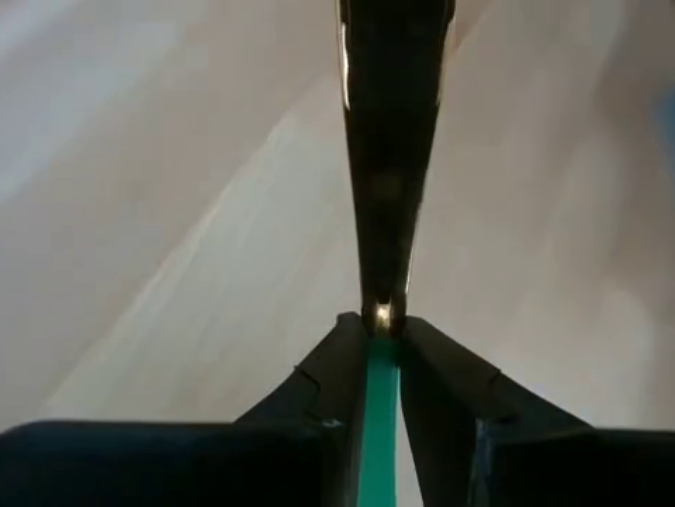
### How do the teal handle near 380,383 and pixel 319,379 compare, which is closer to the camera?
pixel 319,379

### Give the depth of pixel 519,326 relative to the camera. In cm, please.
about 23.0 cm

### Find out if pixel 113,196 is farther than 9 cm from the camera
yes

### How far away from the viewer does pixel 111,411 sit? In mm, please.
about 142 mm

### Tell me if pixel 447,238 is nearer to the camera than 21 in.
yes

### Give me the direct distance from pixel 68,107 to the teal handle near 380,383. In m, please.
about 0.145 m

